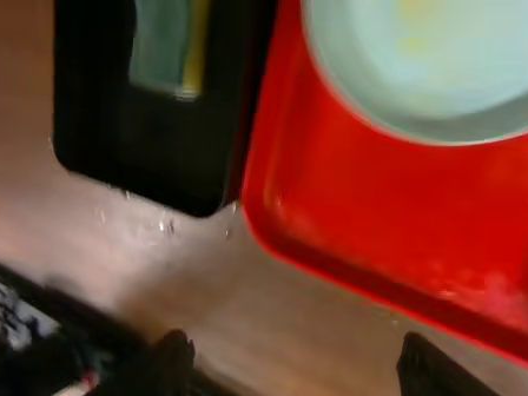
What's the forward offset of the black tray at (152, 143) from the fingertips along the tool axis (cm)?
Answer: about 27 centimeters
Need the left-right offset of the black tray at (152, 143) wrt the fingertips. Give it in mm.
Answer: left 129 millimeters
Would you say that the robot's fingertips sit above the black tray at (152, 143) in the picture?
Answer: no
